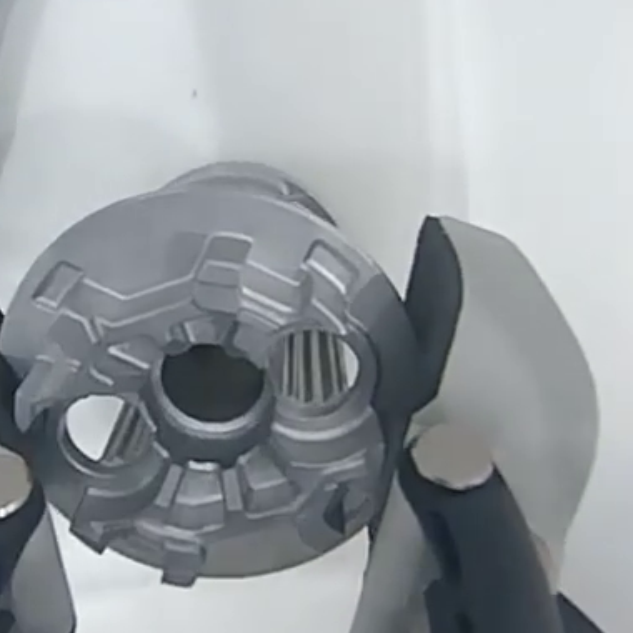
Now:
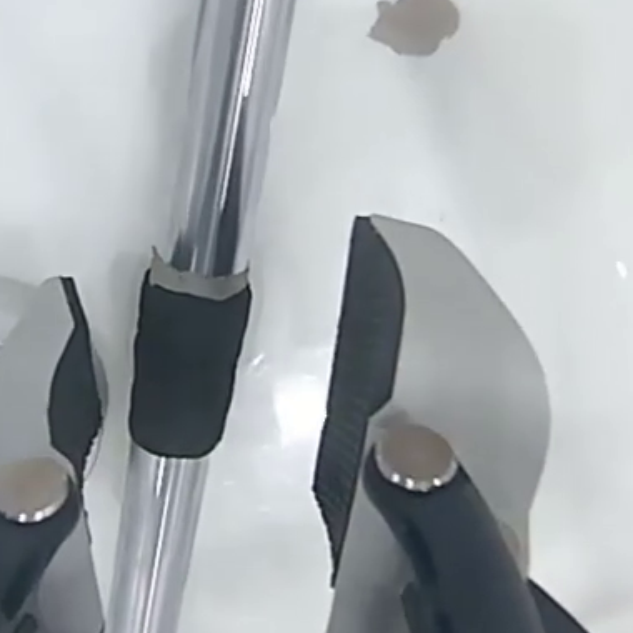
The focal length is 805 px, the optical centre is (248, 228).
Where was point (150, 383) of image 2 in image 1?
out of view
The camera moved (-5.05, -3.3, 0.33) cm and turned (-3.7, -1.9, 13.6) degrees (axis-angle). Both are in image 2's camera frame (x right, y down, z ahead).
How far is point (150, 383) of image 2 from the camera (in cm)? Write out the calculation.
Same point in image 1: out of view, so can't triangulate
Depth by eye ≈ 15.1 cm
